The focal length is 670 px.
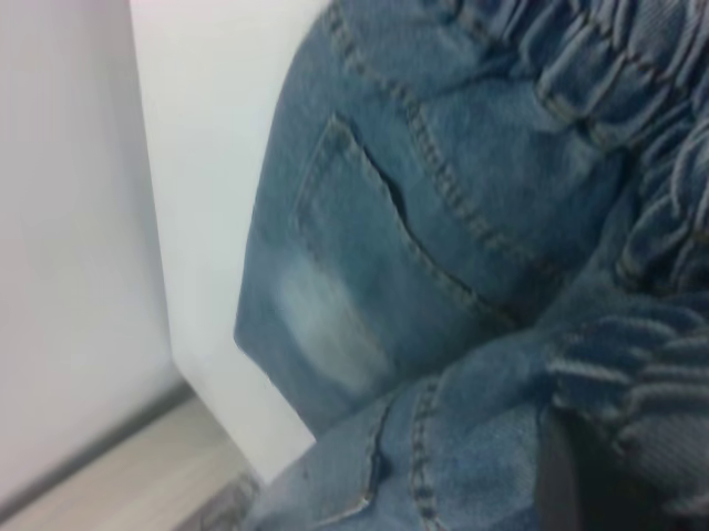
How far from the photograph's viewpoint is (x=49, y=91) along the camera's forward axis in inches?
19.13

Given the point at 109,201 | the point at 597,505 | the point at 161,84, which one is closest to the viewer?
the point at 597,505

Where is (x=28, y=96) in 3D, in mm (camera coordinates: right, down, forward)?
(-226, -124, 481)

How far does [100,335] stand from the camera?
0.797 m

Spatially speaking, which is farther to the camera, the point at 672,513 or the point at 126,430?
the point at 126,430

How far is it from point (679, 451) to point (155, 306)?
2.573 ft

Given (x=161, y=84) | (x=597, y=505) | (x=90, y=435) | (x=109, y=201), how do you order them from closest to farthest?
(x=597, y=505), (x=161, y=84), (x=109, y=201), (x=90, y=435)

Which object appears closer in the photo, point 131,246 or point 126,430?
point 131,246

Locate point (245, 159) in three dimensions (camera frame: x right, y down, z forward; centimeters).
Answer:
(-5.9, -6.4, 38.4)

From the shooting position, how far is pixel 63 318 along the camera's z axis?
2.348ft

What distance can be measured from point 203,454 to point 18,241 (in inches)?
23.88

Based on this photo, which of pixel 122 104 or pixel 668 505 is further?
pixel 122 104

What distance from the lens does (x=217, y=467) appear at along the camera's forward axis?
3.660 ft

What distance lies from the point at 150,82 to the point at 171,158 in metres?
0.063

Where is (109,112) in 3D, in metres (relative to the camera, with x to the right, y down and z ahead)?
(-0.187, -0.125, 0.532)

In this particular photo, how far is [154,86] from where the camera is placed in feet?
1.402

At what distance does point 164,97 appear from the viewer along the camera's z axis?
425 mm

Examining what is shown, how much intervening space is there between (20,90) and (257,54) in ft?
0.821

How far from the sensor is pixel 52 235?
1.980 ft

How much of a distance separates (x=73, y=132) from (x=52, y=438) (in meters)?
0.547

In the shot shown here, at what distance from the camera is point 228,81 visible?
1.136 ft

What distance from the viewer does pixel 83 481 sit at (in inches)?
39.82

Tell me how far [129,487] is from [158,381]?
17.3 centimetres
